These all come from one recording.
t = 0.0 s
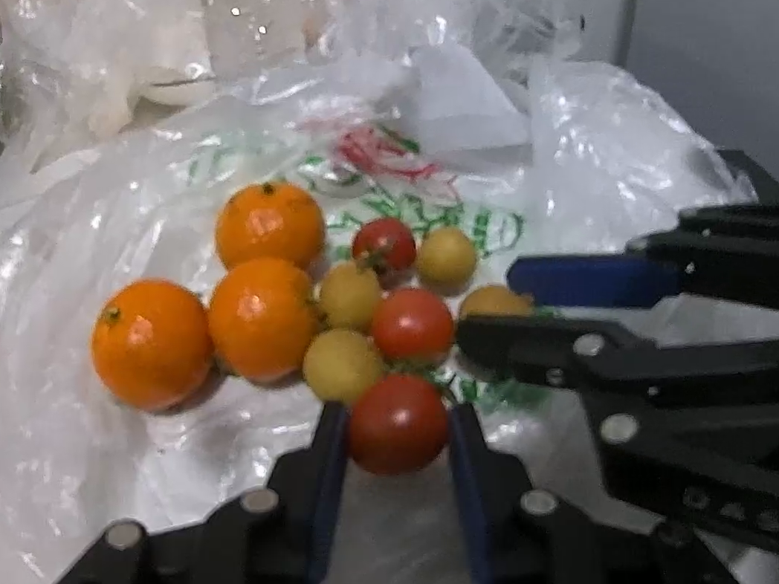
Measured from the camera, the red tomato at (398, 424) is 106 mm away.
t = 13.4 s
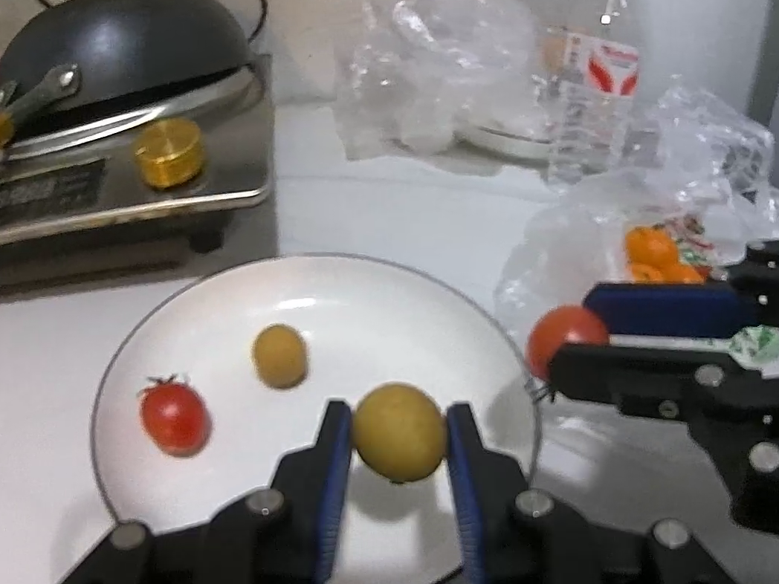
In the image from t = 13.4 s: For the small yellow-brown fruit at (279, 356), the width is 25 mm.
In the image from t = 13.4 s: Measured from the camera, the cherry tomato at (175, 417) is 155 mm away.
